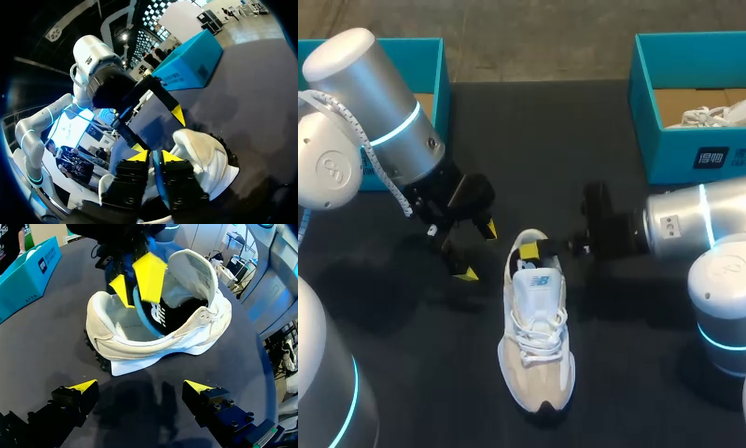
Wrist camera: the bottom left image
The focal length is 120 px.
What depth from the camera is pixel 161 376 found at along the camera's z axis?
0.615 ft

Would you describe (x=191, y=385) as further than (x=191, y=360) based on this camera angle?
No

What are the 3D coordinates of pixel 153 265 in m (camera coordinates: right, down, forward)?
(0.004, -0.061, 0.089)

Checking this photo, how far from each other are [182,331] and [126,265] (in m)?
0.10

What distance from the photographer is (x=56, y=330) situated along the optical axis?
199 mm

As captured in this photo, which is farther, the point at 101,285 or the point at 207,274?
the point at 101,285

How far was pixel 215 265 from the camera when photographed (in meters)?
1.67

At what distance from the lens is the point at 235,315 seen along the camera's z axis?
28.7 cm

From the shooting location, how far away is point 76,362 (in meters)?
0.18

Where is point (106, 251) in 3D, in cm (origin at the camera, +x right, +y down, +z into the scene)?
(-5.8, -11.9, 12.7)

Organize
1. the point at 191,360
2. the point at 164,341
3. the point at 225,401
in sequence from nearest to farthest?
the point at 225,401
the point at 164,341
the point at 191,360

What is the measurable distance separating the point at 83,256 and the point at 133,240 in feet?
1.43

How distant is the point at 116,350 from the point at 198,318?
0.298ft

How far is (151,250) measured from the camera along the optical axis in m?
0.09

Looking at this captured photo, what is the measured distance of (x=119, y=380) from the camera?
17.6cm

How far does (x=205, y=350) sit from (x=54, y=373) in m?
0.29

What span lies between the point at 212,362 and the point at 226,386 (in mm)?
62

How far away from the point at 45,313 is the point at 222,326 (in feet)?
1.35

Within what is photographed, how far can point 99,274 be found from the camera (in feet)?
0.98

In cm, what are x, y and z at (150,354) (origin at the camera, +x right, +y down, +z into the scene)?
(0.2, 2.0, 13.0)

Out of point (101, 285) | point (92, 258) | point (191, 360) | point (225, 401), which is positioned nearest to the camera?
point (225, 401)

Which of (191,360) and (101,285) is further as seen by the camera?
(101,285)

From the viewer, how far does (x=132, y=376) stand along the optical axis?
0.18 metres
